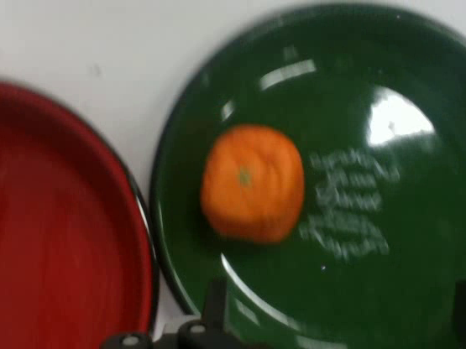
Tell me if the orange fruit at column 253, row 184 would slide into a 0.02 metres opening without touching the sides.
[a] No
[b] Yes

a

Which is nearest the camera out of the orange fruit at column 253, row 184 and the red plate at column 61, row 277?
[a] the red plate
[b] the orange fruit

b

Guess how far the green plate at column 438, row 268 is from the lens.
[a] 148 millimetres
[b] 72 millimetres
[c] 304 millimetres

c

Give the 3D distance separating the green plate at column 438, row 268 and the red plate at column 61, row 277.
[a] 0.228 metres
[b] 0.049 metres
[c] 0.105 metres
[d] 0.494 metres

a

